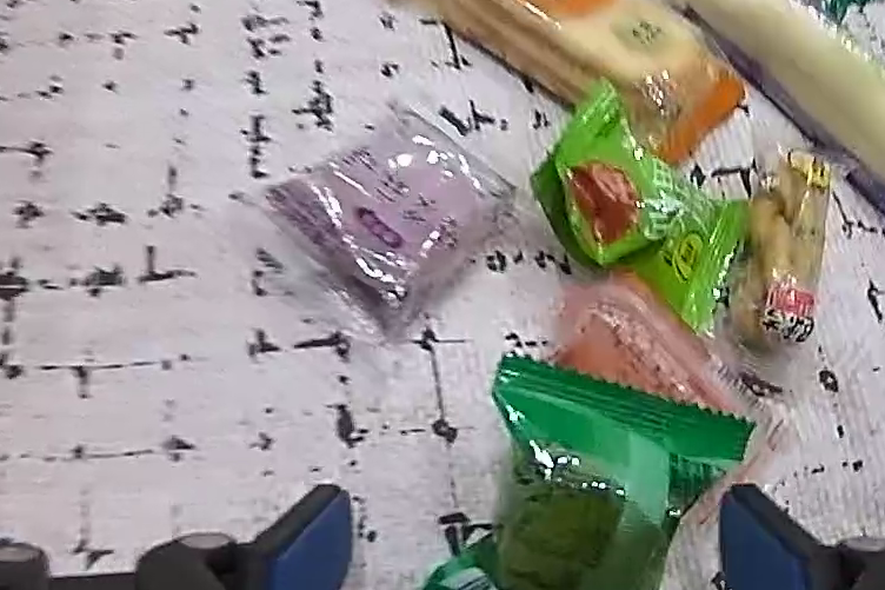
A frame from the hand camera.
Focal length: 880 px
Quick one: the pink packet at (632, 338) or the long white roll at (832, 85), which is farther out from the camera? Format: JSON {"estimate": "long white roll"}
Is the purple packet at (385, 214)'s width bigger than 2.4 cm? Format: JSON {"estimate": true}
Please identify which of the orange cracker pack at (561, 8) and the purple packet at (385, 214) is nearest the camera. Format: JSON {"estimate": "purple packet"}
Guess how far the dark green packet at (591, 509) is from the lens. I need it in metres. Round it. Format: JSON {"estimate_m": 0.15}
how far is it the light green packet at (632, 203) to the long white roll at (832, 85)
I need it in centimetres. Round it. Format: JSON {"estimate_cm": 8}
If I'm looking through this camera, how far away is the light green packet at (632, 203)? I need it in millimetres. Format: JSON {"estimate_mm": 203}
